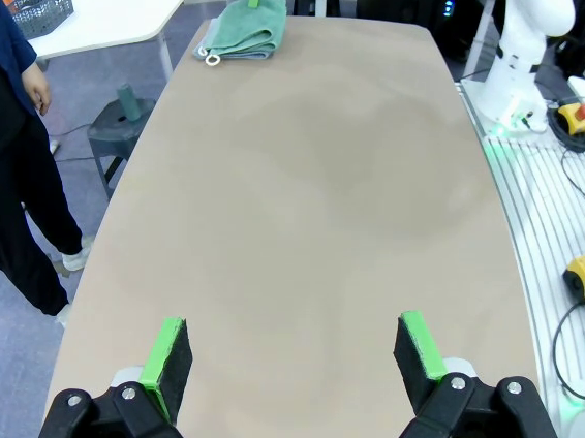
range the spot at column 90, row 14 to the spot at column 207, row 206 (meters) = 1.04
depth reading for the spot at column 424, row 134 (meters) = 0.61
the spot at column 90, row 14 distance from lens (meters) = 1.04
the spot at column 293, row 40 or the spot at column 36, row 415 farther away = spot at column 36, row 415
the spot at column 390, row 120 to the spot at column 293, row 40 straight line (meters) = 0.34
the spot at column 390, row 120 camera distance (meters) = 0.63
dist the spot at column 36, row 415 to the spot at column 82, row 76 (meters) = 2.34
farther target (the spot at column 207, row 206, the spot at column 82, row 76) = spot at column 82, row 76
